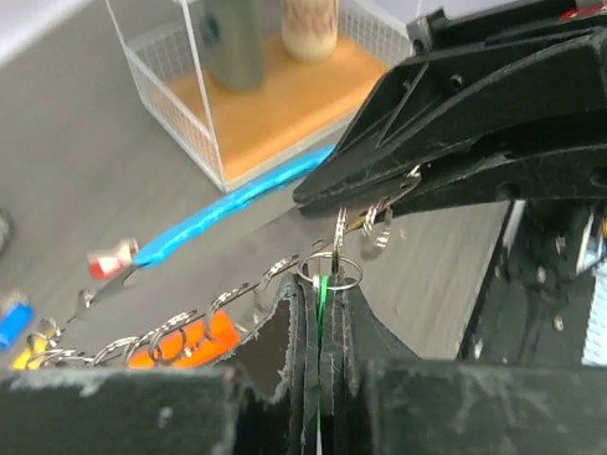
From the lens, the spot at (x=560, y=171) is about 6 in away.
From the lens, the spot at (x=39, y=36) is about 29 in away.
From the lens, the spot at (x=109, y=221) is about 22 in away.
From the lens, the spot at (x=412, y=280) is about 20 in away.
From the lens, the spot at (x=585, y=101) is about 6 in away.
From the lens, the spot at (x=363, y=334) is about 4 in away.
